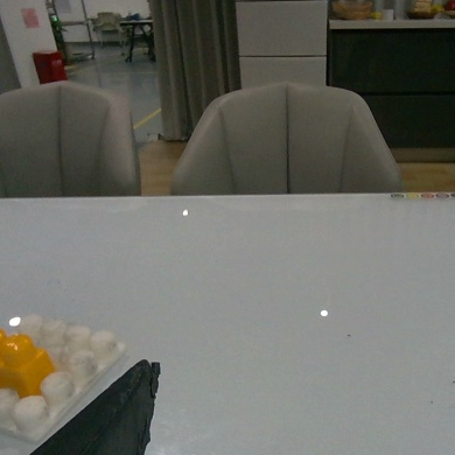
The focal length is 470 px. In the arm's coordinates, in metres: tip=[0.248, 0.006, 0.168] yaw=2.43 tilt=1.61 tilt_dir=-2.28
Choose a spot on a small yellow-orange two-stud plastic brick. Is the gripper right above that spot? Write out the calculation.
Small yellow-orange two-stud plastic brick: at (6, 361)
Going straight down, the gripper lands: below the image
Offset right in the image ~ -0.259 m
Offset up in the image ~ 0.230 m
Image right, in the arm's axes = (cos(yaw), sin(yaw)) = (cos(2.43), sin(2.43)) = (-0.757, 0.653)
Image up, in the arm's axes = (-sin(yaw), cos(yaw)) = (-0.653, -0.757)
Move = offset right * image right + offset up * image up = -0.259 * (-0.757, 0.653) + 0.230 * (-0.653, -0.757) = (0.046, -0.343) m
Goal = tip + move = (0.248, 0.006) + (0.046, -0.343) = (0.294, -0.337) m
Distance to move = sqrt(0.046**2 + (-0.343)**2) = 0.346 m
Lined up (within 0.02 m)? 0.346 >= 0.02, so no
